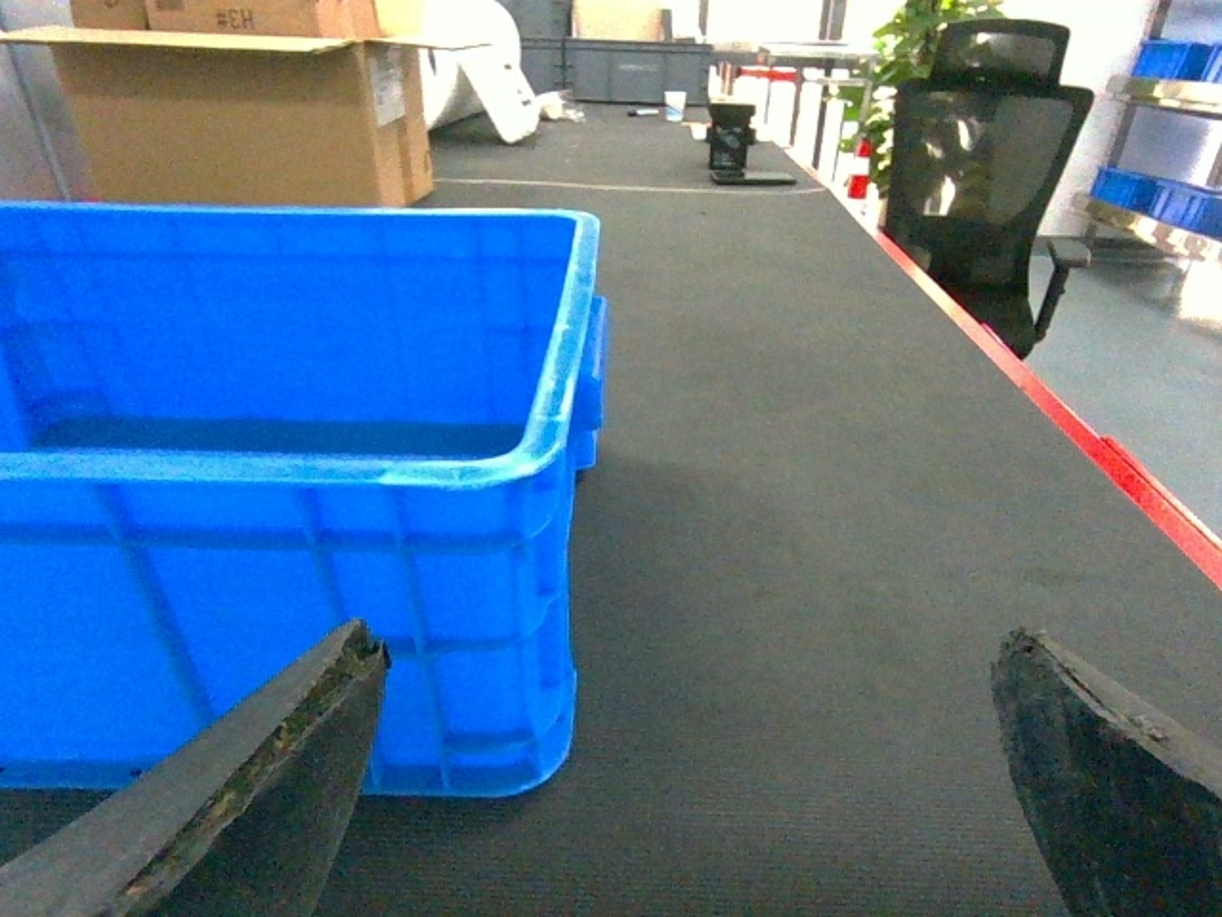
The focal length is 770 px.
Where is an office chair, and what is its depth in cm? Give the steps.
Position in the image: (984, 172)
Opposite edges: (892, 168), (1053, 192)
Span in pixels = √((1053 - 892)² + (192 - 168)²) = 163 px
Physical span ≈ 43.1 cm
Distance = focal length × physical span / span in pixels = 770 × 43.1 / 163 = 203.6 cm
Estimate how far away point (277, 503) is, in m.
0.237
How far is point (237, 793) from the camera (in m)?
0.070
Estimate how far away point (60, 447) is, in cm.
53.9
